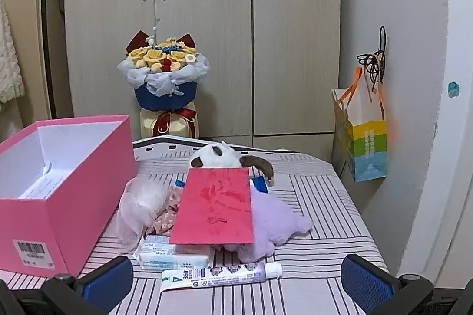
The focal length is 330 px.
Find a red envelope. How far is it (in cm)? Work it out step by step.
Position in the image: (214, 214)
Endpoints: (179, 206), (251, 206)
Size in pixels = 251 − 179 = 72 px
True size ≈ 8.8 cm
Depth = focal length × true size ÷ size in pixels = 330 × 8.8 ÷ 72 = 40.3 cm
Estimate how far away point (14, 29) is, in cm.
103.0
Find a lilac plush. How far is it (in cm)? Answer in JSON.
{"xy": [275, 221], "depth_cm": 39.8}
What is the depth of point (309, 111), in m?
1.256
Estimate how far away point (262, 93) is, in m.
1.204
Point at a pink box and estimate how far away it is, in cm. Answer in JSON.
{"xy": [67, 190], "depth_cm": 32.7}
